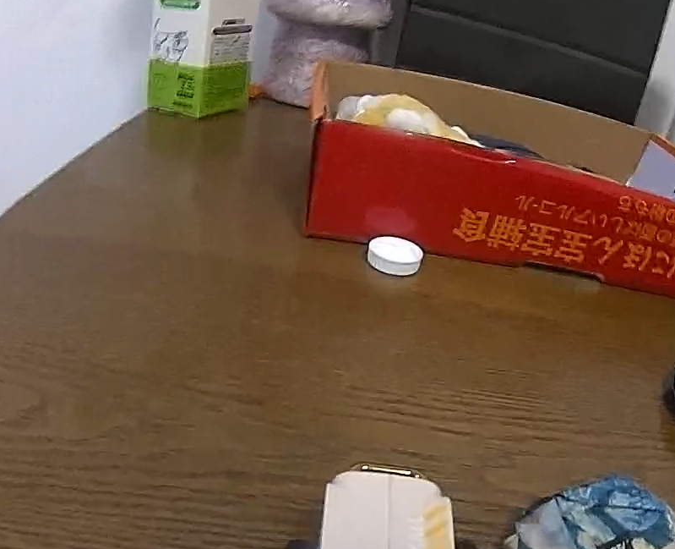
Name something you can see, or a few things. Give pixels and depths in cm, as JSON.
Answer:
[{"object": "brown table", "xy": [95, 385], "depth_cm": 23.0}]

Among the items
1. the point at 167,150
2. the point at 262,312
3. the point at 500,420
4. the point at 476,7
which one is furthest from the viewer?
the point at 476,7

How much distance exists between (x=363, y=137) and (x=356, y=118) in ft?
0.128

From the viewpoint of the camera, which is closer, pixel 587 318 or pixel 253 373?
pixel 253 373

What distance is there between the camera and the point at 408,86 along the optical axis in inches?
21.12

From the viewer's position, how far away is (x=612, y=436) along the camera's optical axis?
0.245 meters

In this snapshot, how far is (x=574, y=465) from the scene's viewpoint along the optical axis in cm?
22.6

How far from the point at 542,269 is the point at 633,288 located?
0.214 feet

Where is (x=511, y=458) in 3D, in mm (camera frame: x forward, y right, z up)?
(225, 66, -68)

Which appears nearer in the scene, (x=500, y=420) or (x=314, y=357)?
(x=500, y=420)

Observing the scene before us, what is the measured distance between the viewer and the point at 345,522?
13.5 centimetres

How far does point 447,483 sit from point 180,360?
11.7 centimetres

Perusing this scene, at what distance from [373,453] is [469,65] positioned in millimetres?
489

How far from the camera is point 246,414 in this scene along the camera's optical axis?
0.227m

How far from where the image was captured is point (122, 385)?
23.2 centimetres

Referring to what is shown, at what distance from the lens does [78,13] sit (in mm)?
718

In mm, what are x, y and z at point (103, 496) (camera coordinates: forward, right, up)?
(184, -76, -68)

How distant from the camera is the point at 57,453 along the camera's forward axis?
0.197 meters
